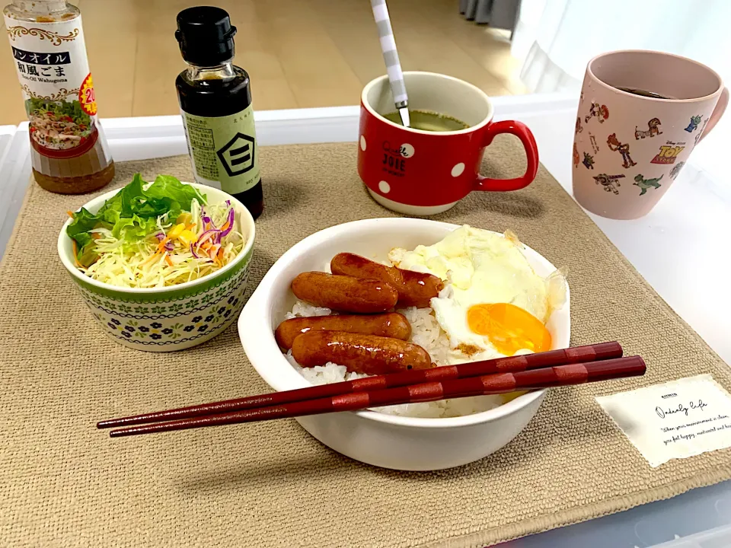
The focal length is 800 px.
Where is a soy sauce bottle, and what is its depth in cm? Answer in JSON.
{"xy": [218, 106], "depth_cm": 43.8}
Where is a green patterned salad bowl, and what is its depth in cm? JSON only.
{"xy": [170, 302], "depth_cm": 38.4}
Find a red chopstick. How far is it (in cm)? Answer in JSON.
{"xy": [414, 394], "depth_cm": 33.6}
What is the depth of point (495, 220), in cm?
52.5
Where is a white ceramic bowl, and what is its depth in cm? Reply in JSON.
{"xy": [371, 424], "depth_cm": 33.9}
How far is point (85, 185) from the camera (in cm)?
50.9
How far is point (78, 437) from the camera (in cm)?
37.4
